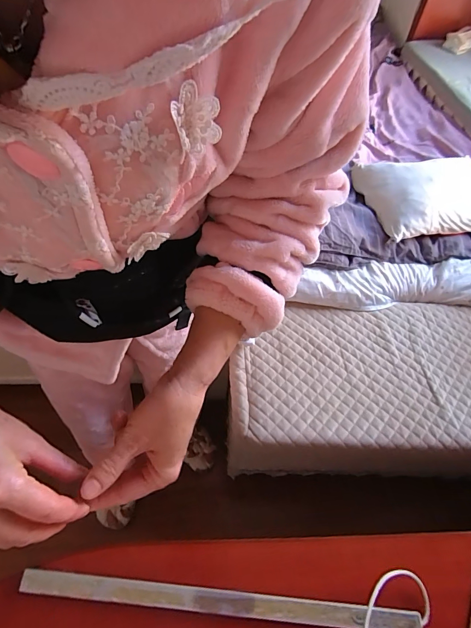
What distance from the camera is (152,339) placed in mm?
509

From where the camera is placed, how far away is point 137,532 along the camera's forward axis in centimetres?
98.6

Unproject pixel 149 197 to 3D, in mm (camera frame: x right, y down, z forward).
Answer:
(-50, -68, 197)

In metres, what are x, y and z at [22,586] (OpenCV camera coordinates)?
(-0.211, 0.268, 0.345)

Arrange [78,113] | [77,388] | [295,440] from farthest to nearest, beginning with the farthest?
[295,440], [77,388], [78,113]

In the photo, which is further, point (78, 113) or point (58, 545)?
point (58, 545)

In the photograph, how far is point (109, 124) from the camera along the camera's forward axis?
0.503ft

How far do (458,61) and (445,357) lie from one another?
1414 millimetres

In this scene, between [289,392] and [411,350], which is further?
[411,350]

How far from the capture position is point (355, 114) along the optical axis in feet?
0.819

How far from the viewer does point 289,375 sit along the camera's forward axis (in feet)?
2.607

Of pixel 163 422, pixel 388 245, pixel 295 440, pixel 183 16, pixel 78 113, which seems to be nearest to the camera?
pixel 183 16

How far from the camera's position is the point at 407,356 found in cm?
84.3

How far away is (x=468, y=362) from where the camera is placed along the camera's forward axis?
846 millimetres

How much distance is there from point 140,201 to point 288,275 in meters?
0.153

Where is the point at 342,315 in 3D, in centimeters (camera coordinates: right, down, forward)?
(27.1, 0.3, 89.8)

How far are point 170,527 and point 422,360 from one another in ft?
2.713

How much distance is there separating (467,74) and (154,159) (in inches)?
72.15

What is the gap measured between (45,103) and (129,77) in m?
0.037

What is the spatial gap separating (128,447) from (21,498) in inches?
2.93

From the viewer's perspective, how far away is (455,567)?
1.275 ft

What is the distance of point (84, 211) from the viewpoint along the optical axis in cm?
17.5
